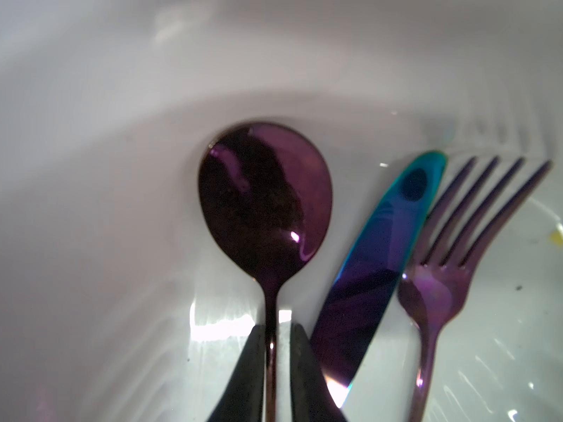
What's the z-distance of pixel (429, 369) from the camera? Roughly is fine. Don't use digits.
ten centimetres
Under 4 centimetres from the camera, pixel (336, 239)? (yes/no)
no
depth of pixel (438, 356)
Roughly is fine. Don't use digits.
nine centimetres
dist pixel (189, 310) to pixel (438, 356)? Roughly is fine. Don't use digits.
ten centimetres
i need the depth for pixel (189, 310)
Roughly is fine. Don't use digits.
nine centimetres
